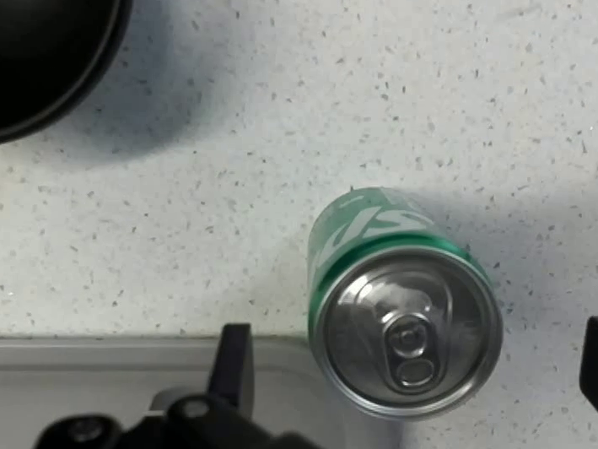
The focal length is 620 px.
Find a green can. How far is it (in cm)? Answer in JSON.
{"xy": [403, 312], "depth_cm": 17.2}
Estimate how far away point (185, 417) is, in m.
0.113
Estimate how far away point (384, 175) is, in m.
0.263
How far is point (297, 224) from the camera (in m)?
0.269
